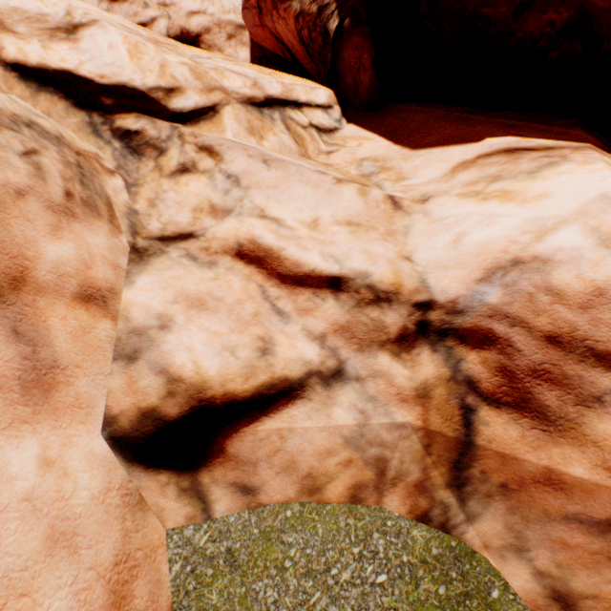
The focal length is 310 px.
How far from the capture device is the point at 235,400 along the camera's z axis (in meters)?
3.00

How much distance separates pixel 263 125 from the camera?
641 centimetres

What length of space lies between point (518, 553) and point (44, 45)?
35.0 feet

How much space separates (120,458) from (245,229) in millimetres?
3157

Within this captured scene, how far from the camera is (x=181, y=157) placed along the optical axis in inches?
208

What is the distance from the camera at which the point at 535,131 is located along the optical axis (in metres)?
4.49

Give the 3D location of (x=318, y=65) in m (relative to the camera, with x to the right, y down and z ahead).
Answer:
(0.38, -7.08, 9.01)

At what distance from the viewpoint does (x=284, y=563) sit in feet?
8.72

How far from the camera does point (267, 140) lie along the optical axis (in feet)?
20.8

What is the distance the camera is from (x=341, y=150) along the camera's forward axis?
252 inches

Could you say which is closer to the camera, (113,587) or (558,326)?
(113,587)

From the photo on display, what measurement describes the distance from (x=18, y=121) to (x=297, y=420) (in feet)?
16.6

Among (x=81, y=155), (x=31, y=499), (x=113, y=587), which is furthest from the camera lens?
(x=81, y=155)

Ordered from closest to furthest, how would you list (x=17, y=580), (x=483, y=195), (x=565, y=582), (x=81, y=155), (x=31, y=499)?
(x=17, y=580)
(x=31, y=499)
(x=565, y=582)
(x=483, y=195)
(x=81, y=155)

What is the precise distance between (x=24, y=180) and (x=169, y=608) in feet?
14.6

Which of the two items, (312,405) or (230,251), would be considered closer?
(312,405)

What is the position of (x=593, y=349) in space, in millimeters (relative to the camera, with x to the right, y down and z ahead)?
(2543, 392, 2699)

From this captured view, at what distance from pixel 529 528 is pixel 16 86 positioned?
388 inches

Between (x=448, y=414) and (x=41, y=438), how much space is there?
3.40 m

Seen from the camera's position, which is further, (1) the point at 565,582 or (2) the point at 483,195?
(2) the point at 483,195

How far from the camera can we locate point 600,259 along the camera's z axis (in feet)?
9.49

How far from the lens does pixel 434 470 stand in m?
2.92

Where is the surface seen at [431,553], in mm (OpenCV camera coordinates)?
(1144, 2241, 2764)
